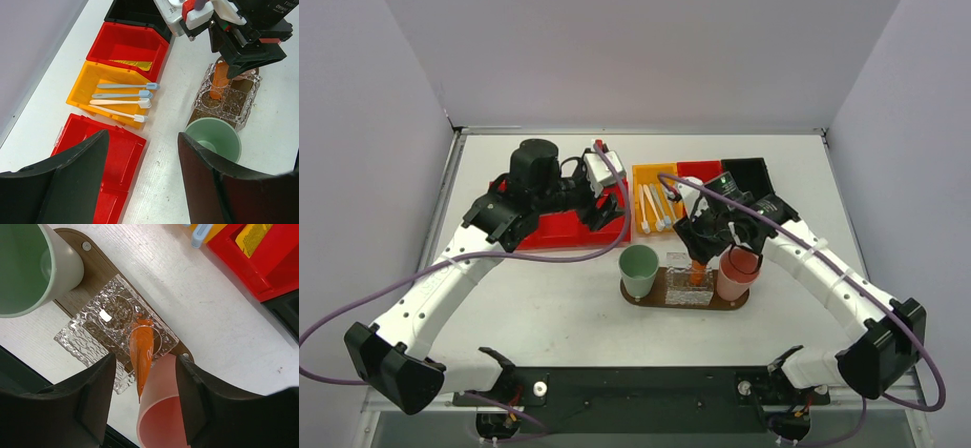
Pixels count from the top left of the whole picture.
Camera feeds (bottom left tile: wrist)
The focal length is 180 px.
finger-to-small flat orange toothpaste tube near column 141, row 357 gap: 1.6 cm
